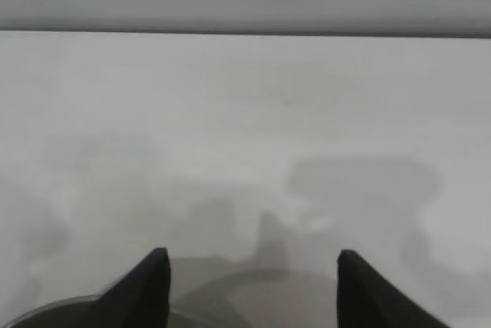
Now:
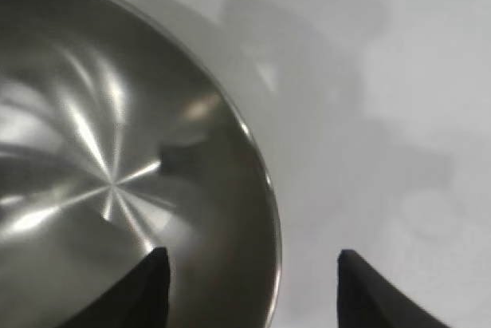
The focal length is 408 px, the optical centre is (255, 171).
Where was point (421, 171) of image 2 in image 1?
out of view
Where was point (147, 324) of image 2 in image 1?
on the gripper
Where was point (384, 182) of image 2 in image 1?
out of view
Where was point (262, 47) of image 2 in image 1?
hidden
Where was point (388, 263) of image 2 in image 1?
out of view
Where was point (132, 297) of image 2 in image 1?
on the gripper
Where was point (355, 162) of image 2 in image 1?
out of view
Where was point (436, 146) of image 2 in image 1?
out of view
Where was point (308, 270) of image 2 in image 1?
out of view
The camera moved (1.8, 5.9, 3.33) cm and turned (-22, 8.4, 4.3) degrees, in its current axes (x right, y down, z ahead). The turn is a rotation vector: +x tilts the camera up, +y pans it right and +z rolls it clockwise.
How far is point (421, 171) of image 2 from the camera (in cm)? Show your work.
Same point in image 1: out of view, so can't triangulate
Depth ~ 27.9 cm
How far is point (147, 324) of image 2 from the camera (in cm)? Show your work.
Same point in image 1: it moves with the camera, so can't triangulate
Depth ~ 9.7 cm
